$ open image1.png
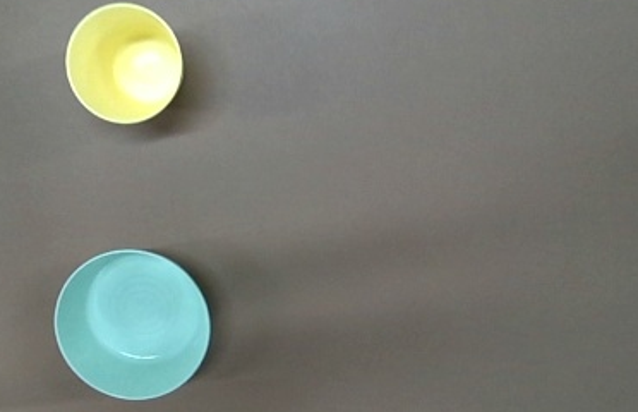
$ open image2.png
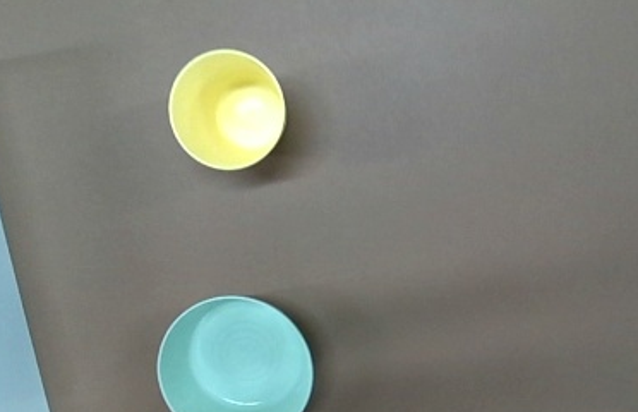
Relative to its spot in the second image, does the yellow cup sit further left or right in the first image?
Left

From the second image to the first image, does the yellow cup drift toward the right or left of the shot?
Left

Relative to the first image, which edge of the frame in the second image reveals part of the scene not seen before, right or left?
Left

